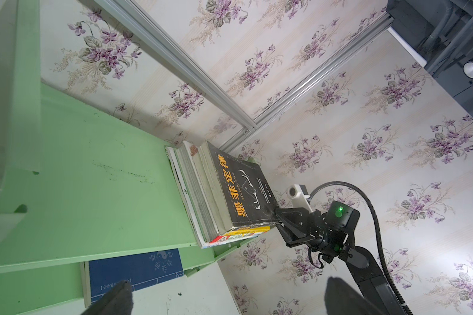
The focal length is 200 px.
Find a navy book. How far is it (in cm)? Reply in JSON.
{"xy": [148, 269], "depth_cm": 36.5}
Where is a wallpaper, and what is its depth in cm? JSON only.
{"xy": [378, 131], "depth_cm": 68.6}
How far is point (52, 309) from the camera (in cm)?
34.4
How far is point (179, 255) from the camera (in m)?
0.474
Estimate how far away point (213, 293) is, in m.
0.681
